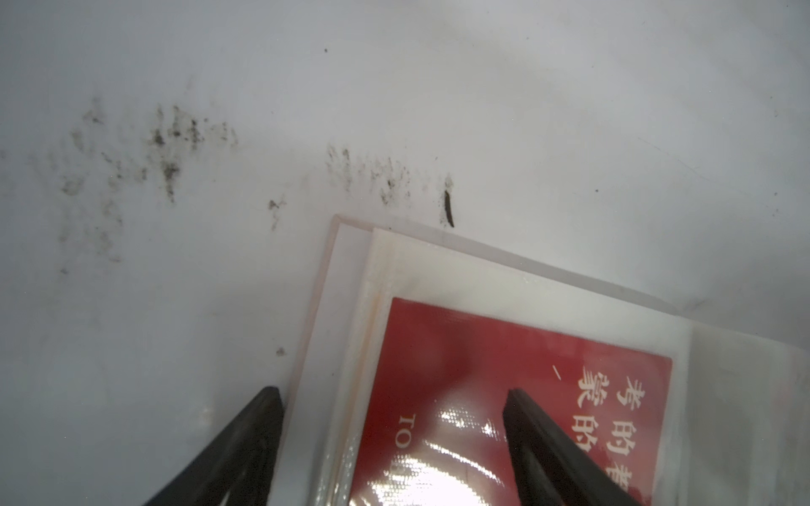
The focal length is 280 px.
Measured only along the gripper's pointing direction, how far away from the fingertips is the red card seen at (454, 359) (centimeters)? 1.9 cm.
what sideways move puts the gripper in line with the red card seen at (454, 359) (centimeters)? Right 2.1 cm.
